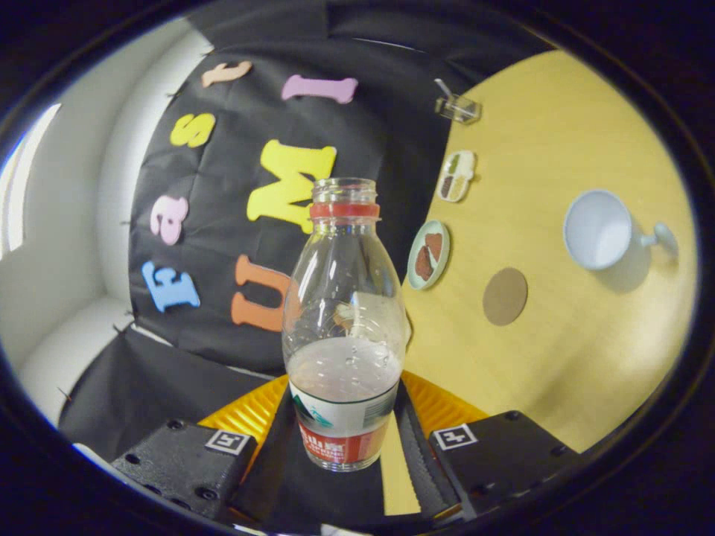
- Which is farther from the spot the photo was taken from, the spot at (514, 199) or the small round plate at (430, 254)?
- The small round plate at (430, 254)
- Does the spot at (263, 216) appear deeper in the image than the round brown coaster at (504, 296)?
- Yes
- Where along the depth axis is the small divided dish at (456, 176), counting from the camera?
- ~588 mm
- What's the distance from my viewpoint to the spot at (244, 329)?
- ~873 mm
